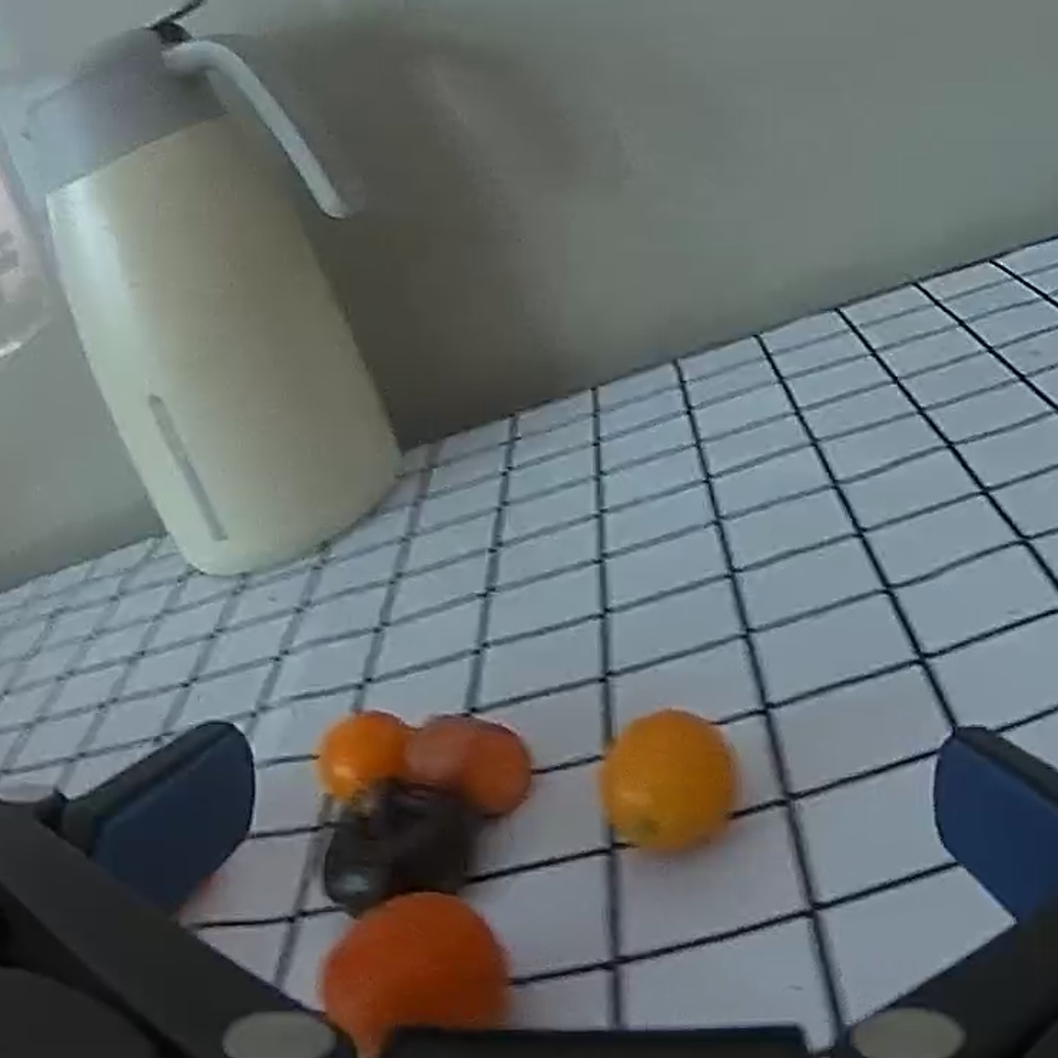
[request] How broad is the small round orange fruit @ (666,773)? Round it.
[reply] approx. 0.03 m
[request] What is the depth value of the small round orange fruit @ (666,773)? Round it.
[reply] approx. 0.25 m
